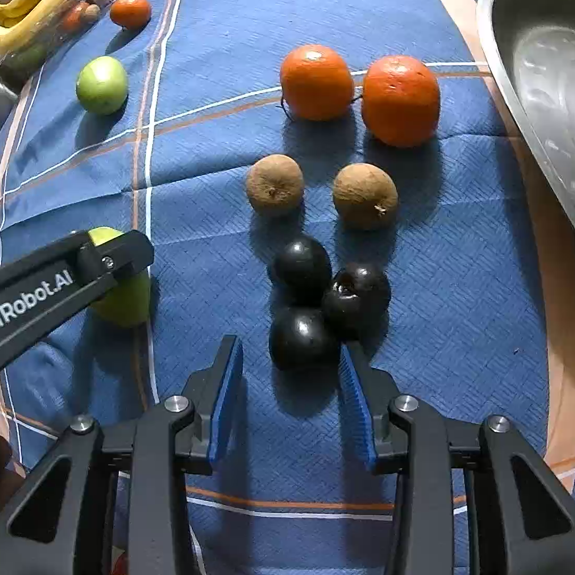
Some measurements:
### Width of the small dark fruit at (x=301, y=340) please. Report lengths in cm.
2.4cm

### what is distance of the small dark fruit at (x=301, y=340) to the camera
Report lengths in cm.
11.4cm

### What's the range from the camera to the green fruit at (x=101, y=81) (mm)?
157mm

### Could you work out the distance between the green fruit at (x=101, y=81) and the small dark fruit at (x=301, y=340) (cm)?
19.7cm

